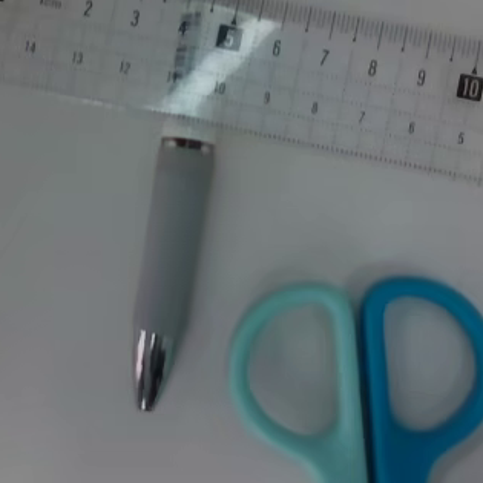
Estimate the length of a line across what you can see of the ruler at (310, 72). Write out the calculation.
Real span ≈ 2.9 cm
Edges: (296, 143), (324, 10)
Apparent span = √((324 − 296)² + (143 − 10)²) = 136 px
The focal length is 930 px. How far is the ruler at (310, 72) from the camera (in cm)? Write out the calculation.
Depth = focal length × real span ÷ apparent span = 930 × 2.9 ÷ 136 = 19.8 cm
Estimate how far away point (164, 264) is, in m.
0.20
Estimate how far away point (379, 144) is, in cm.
19.4
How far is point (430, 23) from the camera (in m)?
0.20
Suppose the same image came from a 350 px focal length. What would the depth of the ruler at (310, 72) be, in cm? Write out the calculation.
Depth = focal length × real span ÷ apparent span = 350 × 2.9 ÷ 136 = 7.5 cm
